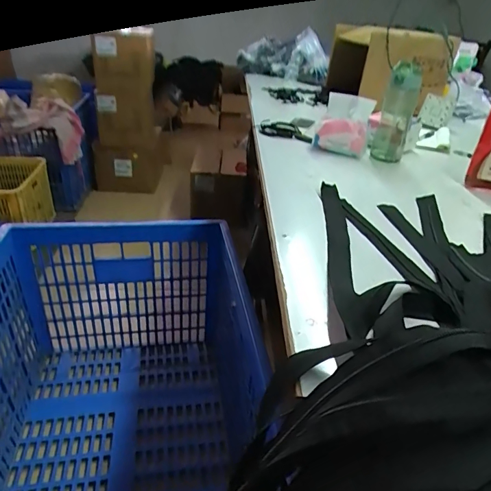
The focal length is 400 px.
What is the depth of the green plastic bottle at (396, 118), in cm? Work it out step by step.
Edge pixels: (411, 61), (383, 161)
True span: about 23.5 cm
Span in pixels = sqrt((411 - 383)^2 + (161 - 61)^2) = 104 px
Depth = focal length * true span / span in pixels = 400 * 23.5 / 104 = 90.4 cm
